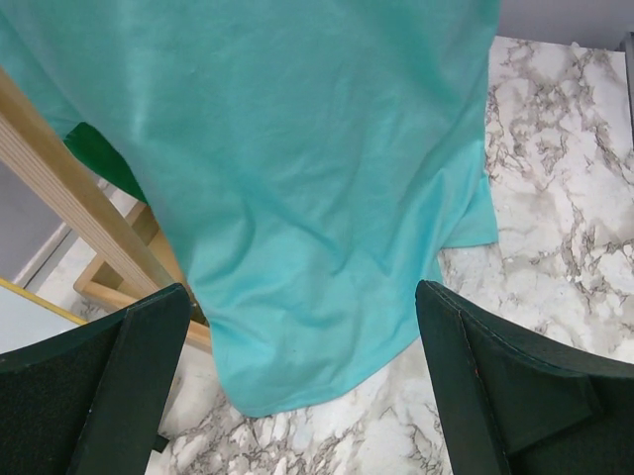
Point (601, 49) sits 68.4 centimeters from the camera.
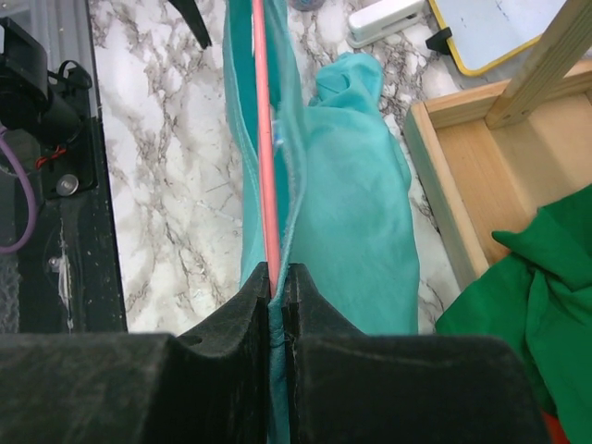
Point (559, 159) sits 41.4 centimeters from the camera.
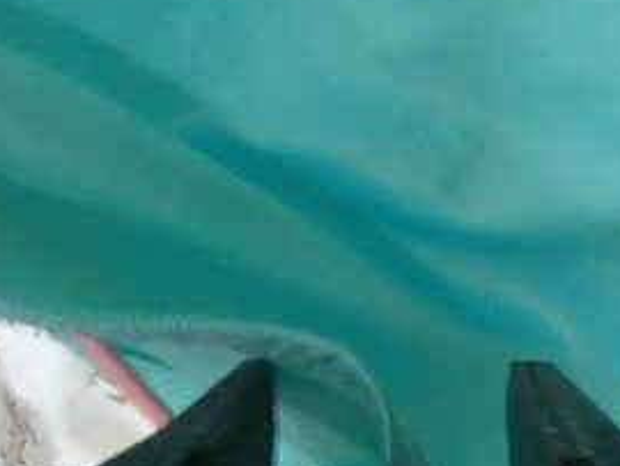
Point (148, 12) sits 21.3 centimeters from the camera.
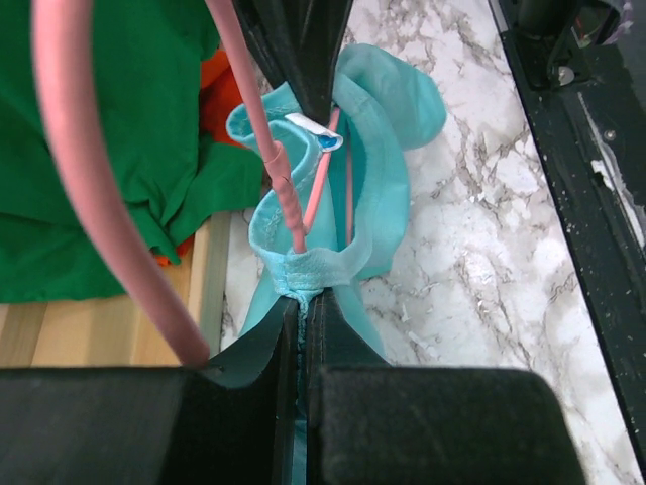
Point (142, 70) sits 35.1 centimeters from the camera.
